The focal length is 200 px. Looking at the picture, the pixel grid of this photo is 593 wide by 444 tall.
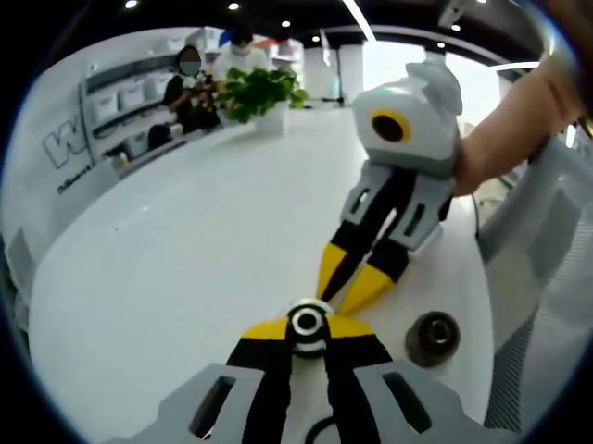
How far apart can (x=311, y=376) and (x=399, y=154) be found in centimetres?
16.4

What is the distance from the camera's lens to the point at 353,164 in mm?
383

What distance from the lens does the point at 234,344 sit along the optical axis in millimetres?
125

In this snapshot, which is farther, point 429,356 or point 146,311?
point 146,311

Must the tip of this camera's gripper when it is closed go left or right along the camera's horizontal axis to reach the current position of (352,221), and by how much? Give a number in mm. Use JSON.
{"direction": "right", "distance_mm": 35}

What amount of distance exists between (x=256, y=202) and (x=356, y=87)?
5.186m

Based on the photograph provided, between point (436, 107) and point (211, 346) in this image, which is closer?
point (436, 107)

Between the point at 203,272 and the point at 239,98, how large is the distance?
662mm

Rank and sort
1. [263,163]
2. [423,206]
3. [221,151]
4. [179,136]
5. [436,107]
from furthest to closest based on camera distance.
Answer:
[179,136]
[221,151]
[263,163]
[423,206]
[436,107]

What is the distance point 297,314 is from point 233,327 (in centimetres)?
6.2

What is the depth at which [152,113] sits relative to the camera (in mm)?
1593

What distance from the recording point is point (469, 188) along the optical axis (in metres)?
0.132

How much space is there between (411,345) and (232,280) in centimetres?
16.4

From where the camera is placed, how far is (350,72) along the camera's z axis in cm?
372.3

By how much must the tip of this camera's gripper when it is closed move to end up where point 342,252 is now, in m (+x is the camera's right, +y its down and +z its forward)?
(0.025, -0.040, 0.027)

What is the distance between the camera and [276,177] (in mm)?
355

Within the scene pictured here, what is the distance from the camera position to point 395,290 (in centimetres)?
15.2

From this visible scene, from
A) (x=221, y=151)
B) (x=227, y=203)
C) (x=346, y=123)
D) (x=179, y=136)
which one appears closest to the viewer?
(x=227, y=203)

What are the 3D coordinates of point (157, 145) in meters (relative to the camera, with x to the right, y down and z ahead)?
(-1.548, -0.872, 1.543)

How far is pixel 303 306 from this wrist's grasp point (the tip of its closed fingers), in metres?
0.013

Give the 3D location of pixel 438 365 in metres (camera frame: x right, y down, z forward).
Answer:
(0.099, 0.102, 0.091)

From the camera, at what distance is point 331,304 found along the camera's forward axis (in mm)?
149

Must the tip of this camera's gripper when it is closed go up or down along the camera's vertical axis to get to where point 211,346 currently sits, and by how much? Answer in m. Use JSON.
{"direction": "down", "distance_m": 0.035}

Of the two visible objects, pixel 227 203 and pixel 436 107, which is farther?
pixel 227 203

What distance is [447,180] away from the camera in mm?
110

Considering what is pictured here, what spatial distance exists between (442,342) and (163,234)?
348 millimetres

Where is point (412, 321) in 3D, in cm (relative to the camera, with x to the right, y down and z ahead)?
(8.7, 7.5, 12.6)
